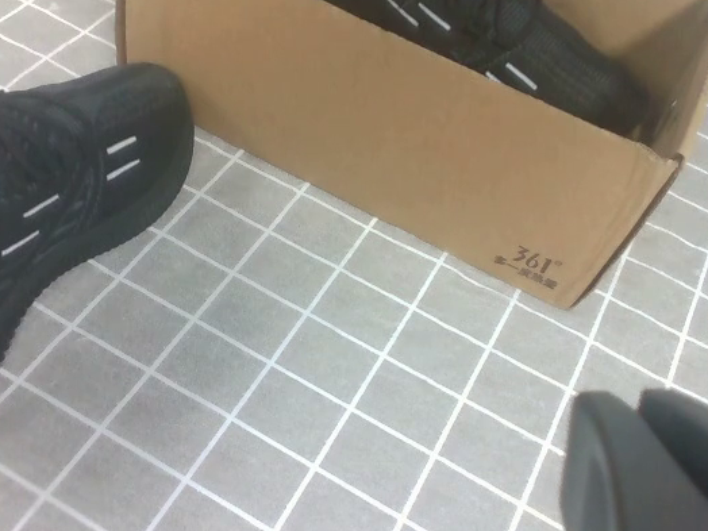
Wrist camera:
Where along the depth axis is the box at (410, 139), counting from the camera? Answer in cm. Just the number. 44.7
closest to cam between pixel (378, 516) and pixel (272, 126)? pixel (378, 516)
Tell me the distance from the camera to pixel (197, 129). Answer in cm. Just the number. 52.2
